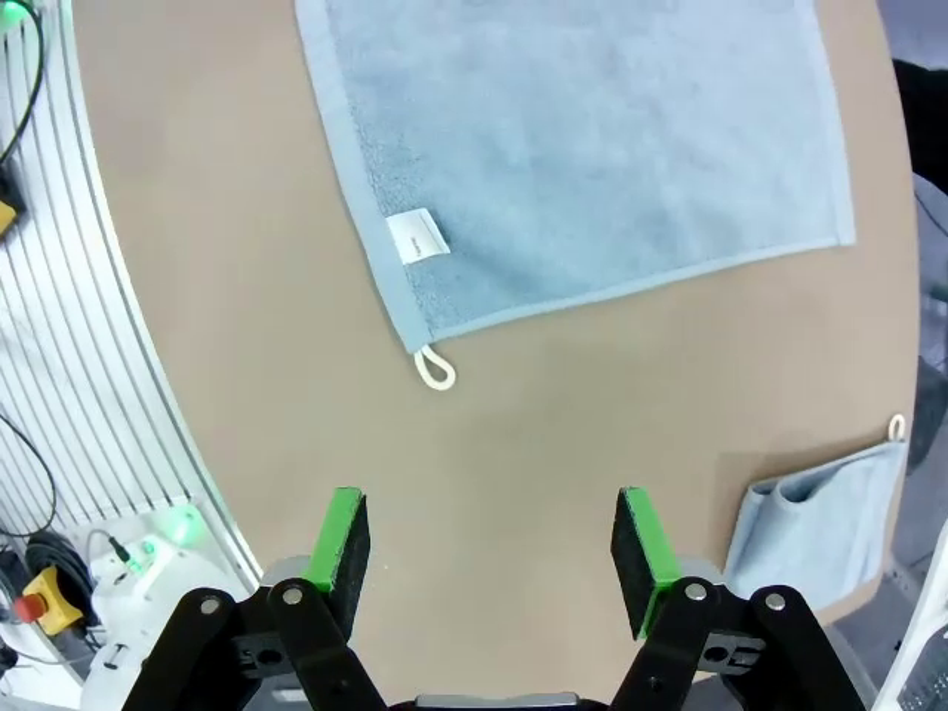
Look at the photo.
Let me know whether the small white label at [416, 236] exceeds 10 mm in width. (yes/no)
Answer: Yes
